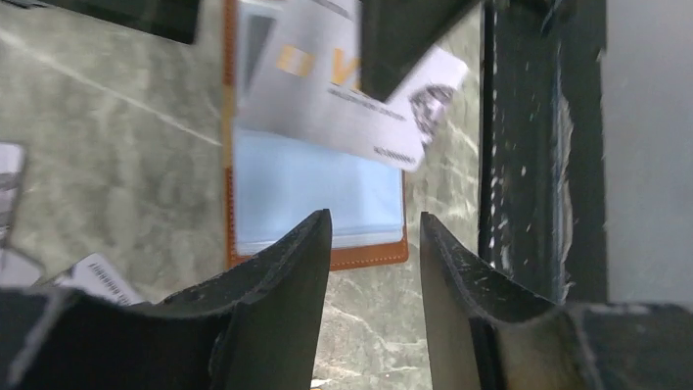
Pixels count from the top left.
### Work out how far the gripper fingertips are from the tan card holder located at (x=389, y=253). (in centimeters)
10.5 cm

